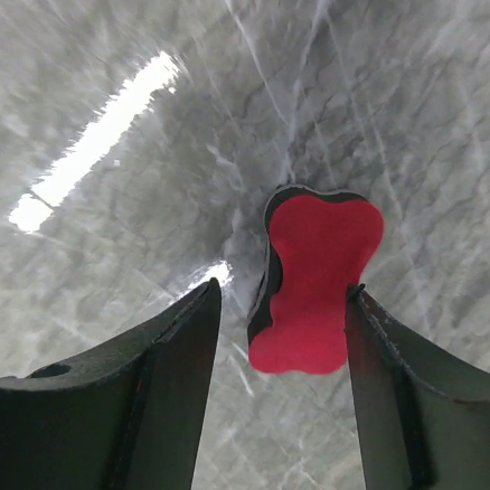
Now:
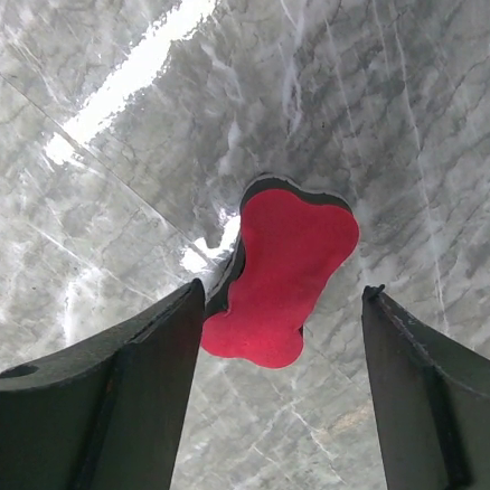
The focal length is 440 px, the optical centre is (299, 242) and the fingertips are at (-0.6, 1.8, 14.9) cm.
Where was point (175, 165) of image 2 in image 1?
[184, 249]
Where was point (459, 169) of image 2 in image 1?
[437, 233]
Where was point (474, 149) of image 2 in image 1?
[449, 215]
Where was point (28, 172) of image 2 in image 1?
[46, 266]
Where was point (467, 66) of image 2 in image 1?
[435, 148]
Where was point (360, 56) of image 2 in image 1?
[345, 146]
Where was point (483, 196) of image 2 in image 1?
[460, 254]
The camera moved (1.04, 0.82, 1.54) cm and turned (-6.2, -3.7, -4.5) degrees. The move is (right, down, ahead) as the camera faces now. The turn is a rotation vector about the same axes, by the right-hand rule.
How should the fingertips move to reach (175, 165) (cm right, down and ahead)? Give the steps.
Match in image 1: (184, 249)
Lens distortion: small
With the camera's turn undone = (184, 249) rotated by (6.2, 3.7, 4.5) degrees = (215, 194)
Shift in x = 215 − 175 = 40 px
Pixels from centre = 215 − 299 = -84 px
Depth = (focal length × move right − pixels from centre × move ahead) / shift = (440 × 1.04 − (-84) × 1.54) / 40 = (457.6 − (-129.36)) / 40 = 586.96 / 40 = 14.7 cm
Right of the camera = (x − centre x) × depth / focal length = (175 − 299) × 14.7 / 440 = -4.1 cm
Down from the camera = (y − centre y) × depth / focal length = (165 − 242) × 14.7 / 440 = -2.6 cm
Offset = (right, down, depth) − fingertips = (-4.1, -2.6, 14.7) − (-0.6, 1.8, 14.9) = (-3.5, -4.4, -0.2) cm
Would the fingertips close on that exact spot? no
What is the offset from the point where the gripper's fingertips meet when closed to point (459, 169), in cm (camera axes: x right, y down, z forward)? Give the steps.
Match in image 1: (437, 233)
Lens distortion: small
With the camera's turn undone = (437, 233) rotated by (6.2, 3.7, 4.5) degrees = (472, 197)
Shift in y = 197 − 169 = 28 px
Pixels from centre = 197 − 242 = -45 px
Depth = (focal length × move down − pixels from centre × move ahead) / shift = (440 × 0.82 − (-45) × 1.54) / 28 = (360.8 − (-69.3)) / 28 = 430.1 / 28 = 15.4 cm
Right of the camera = (x − centre x) × depth / focal length = (459 − 299) × 15.4 / 440 = 5.6 cm
Down from the camera = (y − centre y) × depth / focal length = (169 − 242) × 15.4 / 440 = -2.6 cm
Offset = (right, down, depth) − fingertips = (5.6, -2.6, 15.4) − (-0.6, 1.8, 14.9) = (6.2, -4.4, 0.5) cm
Would the fingertips close on that exact spot? no
